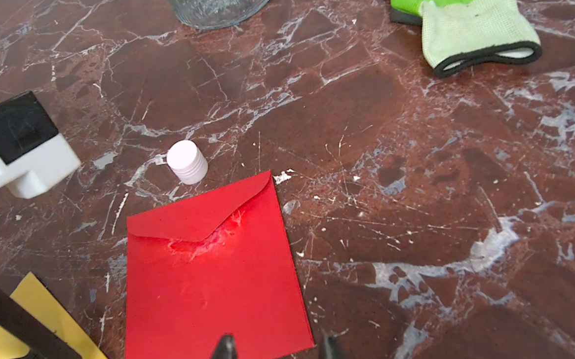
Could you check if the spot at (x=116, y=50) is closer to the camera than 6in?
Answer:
No
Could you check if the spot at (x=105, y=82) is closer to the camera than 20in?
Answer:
Yes
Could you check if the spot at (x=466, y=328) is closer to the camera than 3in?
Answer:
No
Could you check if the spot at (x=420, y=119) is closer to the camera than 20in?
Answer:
Yes
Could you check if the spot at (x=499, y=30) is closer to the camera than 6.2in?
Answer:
No
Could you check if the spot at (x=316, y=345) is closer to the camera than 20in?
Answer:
Yes
